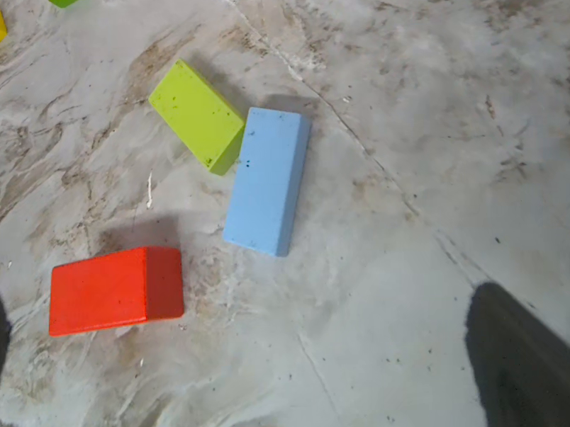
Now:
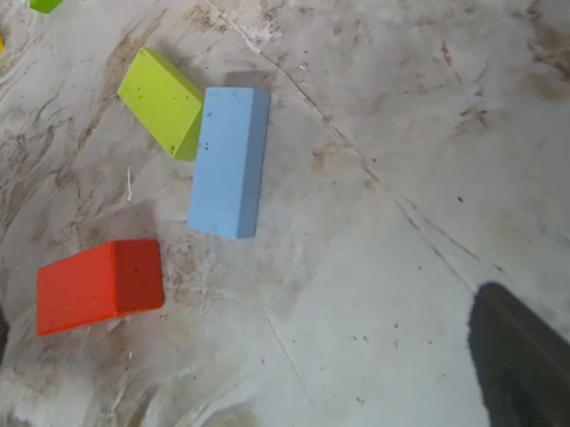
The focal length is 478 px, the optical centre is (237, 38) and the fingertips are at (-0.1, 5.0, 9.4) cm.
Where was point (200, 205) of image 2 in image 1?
[239, 219]
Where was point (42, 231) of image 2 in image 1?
[43, 228]
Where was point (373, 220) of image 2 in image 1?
[411, 251]
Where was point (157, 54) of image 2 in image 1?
[193, 67]
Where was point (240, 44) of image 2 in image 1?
[281, 70]
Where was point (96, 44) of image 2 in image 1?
[118, 47]
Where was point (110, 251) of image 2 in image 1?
[142, 256]
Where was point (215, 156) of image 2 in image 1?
[256, 174]
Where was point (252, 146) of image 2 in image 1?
[295, 169]
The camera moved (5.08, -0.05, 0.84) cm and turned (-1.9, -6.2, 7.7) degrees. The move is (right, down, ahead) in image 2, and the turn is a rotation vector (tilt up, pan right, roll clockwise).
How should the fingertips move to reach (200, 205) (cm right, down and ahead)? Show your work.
Match in image 1: (239, 219)
Lens distortion: small
Corrected for the turn = (239, 219) rotated by (1.9, 6.2, -7.7) degrees = (314, 197)
Disparity in x = 314 − 200 = 114 px
Pixels from centre = 314 − 237 = 77 px
Depth = (focal length × move right − pixels from centre × move ahead) / disparity = (478 × 5.08 − 77 × 0.84) / 114 = (2428.24 − 64.68) / 114 = 2363.56 / 114 = 20.7 cm
Right of the camera ≈ -1.6 cm
Down from the camera ≈ 6.8 cm
From the fingertips = (right, down, depth) − fingertips = (-1.6, 6.8, 20.7) − (-0.1, 5.0, 9.4) = (-1.5, 1.8, 11.3) cm
Between the fingers? no
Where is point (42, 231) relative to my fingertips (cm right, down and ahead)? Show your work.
Match in image 1: (43, 228)
Lens distortion: small
Corrected for the turn = (43, 228) rotated by (1.9, 6.2, -7.7) degrees = (127, 224)
Disparity in x = 127 − 42 = 85 px
Pixels from centre = 127 − 237 = -110 px
Depth = (focal length × move right − pixels from centre × move ahead) / disparity = (478 × 5.08 − (-110) × 0.84) / 85 = (2428.24 − (-92.4)) / 85 = 2520.64 / 85 = 29.7 cm
Right of the camera ≈ -12.1 cm
Down from the camera ≈ 11.2 cm
From the fingertips = (right, down, depth) − fingertips = (-12.1, 11.2, 29.7) − (-0.1, 5.0, 9.4) = (-12.0, 6.2, 20.3) cm
Between the fingers? no
